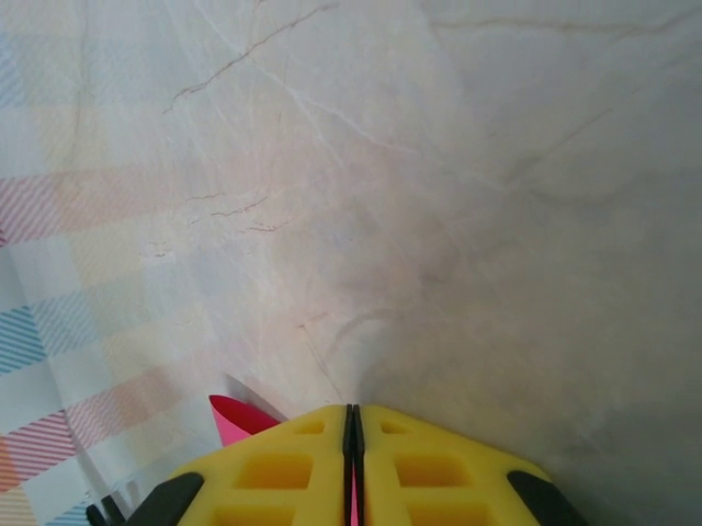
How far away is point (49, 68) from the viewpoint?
0.189 m

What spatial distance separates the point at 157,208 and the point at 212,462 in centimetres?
10.3

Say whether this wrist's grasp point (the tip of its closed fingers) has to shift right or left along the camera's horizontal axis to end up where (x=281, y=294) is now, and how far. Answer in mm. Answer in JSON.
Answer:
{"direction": "left", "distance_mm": 17}

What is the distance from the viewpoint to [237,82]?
93mm

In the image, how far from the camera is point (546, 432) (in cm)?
6.3

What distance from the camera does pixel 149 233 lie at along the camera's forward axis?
15.8 centimetres

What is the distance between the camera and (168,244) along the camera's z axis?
0.147m

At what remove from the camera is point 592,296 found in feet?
0.173

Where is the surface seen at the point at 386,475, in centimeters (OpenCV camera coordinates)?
(0.6, 3.1, 6.3)

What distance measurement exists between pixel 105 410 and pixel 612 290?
38.9 cm

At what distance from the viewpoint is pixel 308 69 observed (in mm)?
77

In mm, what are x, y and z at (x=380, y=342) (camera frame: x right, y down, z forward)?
(7, 15, 84)

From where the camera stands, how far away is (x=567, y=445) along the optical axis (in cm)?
6.1

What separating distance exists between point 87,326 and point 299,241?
275 millimetres

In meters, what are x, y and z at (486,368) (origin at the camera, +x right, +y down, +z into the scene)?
(0.022, 0.016, 0.067)

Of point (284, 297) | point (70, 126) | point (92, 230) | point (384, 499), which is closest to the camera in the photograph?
point (384, 499)

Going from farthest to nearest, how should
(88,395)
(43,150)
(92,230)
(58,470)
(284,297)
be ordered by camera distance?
(58,470)
(88,395)
(43,150)
(92,230)
(284,297)

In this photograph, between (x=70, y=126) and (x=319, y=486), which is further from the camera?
(x=70, y=126)

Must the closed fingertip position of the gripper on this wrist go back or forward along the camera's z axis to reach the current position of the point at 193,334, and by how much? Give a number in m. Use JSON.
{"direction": "forward", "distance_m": 0.062}

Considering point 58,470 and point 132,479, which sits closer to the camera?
point 132,479

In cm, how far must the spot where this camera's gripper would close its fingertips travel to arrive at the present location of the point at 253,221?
5.2

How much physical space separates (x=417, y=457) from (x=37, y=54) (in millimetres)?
237

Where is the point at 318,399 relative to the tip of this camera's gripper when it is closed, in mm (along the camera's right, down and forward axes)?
(-8, -2, 13)

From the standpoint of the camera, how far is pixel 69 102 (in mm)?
183

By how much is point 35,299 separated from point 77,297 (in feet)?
0.810

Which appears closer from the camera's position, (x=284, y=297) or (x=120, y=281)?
(x=284, y=297)
